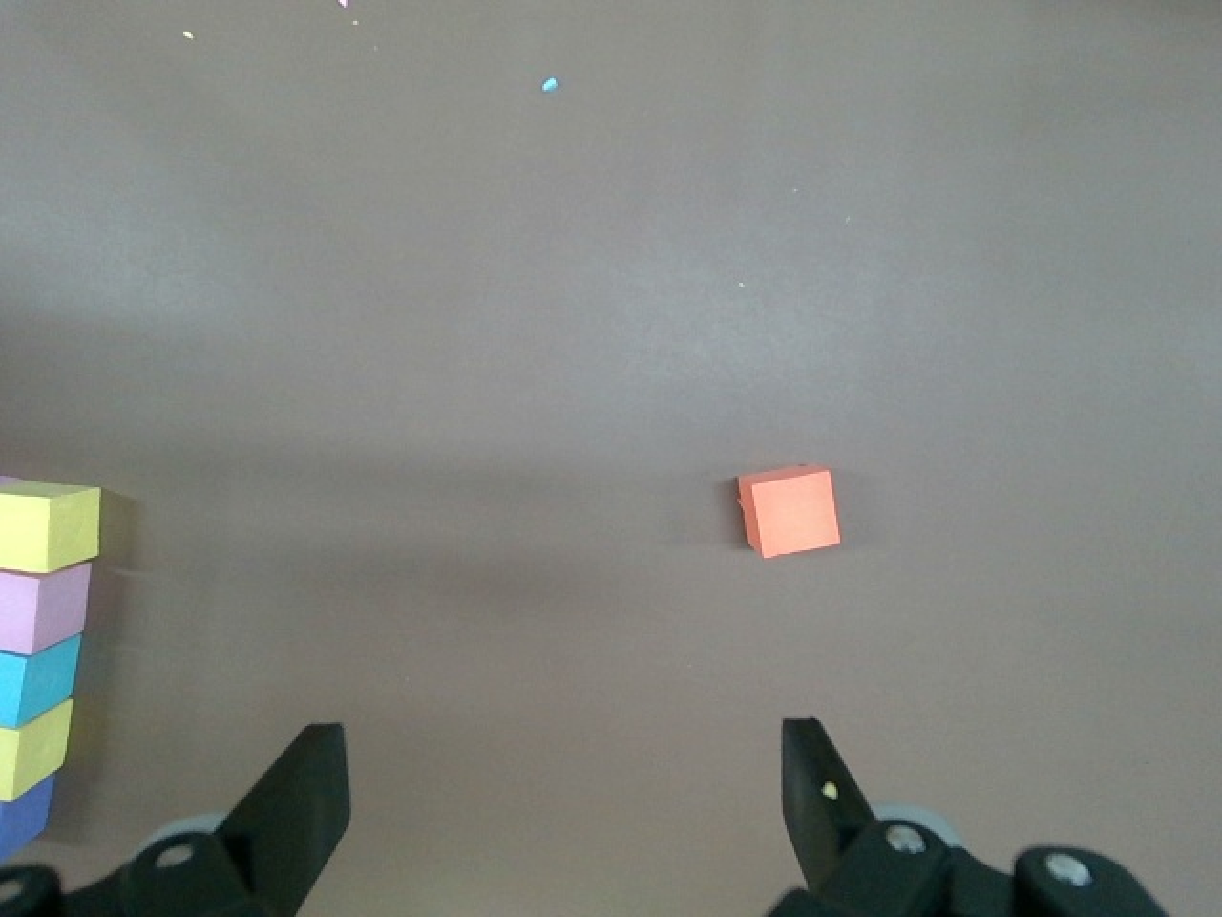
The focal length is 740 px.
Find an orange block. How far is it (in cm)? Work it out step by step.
Pixel: (787, 501)
Edge pixels: (781, 468), (796, 550)
Span in the image = √((796 - 781)² + (550 - 468)²) = 83 px
Physical span ≈ 6.5 cm
Distance = focal length × physical span / span in the image = 740 × 6.5 / 83 = 58.0 cm
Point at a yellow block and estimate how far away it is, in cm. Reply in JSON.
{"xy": [48, 520], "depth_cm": 56.5}
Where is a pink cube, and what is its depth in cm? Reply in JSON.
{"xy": [41, 602], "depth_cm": 58.0}
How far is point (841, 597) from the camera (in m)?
0.64
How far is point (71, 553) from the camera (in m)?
0.60
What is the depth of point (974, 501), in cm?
62.7
